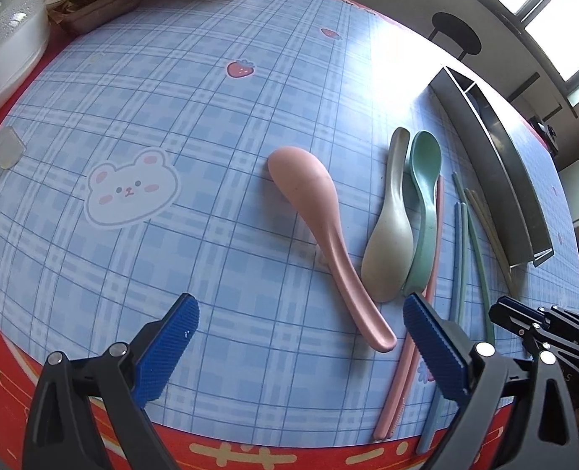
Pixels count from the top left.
- Please report the distance between the lens and the spot at (341, 399).
- Around 0.134 metres.
- Which sits in front relative to the camera, the spot at (103, 250) or the spot at (131, 62)?
- The spot at (103, 250).
- dist the spot at (439, 202) to the spot at (200, 86)?
- Around 0.227 metres.
